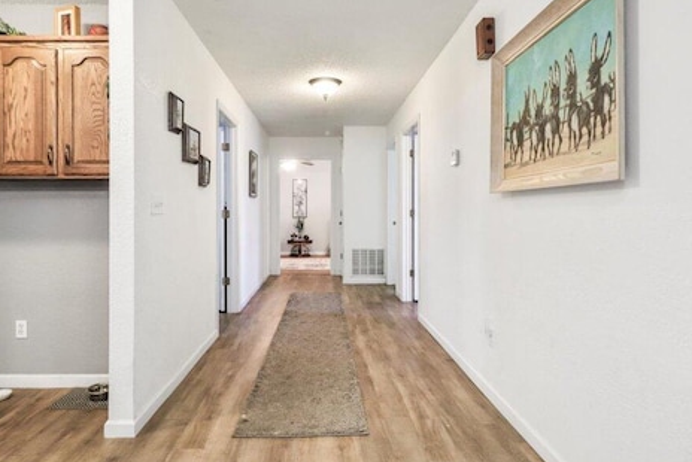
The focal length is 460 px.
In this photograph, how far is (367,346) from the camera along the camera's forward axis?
3703mm

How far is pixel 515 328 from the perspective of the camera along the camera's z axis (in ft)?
7.50

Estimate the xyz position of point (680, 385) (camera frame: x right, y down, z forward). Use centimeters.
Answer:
(88, 41, 123)

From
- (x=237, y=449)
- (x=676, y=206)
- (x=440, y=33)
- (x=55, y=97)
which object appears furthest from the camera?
(x=440, y=33)

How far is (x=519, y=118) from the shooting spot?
2.18 meters

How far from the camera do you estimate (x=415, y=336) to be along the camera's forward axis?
402 centimetres

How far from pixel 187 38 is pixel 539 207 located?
2.46 m

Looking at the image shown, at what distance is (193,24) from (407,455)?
2.92 metres

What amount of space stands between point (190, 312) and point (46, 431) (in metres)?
1.10

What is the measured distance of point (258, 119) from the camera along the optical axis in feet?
20.6

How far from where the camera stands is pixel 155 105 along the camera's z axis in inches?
97.7

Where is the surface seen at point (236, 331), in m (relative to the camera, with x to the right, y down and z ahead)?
(-1.00, 0.92, 4.17)

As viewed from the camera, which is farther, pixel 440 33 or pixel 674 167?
pixel 440 33

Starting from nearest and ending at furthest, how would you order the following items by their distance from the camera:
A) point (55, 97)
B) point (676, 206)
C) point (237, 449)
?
1. point (676, 206)
2. point (237, 449)
3. point (55, 97)

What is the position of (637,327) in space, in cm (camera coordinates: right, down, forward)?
(87, 29, 140)

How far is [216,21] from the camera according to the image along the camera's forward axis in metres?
3.07

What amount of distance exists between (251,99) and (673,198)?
4.59 metres

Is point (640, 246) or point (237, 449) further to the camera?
point (237, 449)

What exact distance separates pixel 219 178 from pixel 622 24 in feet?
11.9

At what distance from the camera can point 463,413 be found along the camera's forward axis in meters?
2.44

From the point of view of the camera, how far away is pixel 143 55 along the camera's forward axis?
7.63 feet

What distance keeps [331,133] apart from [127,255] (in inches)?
216

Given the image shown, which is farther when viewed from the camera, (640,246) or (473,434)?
(473,434)
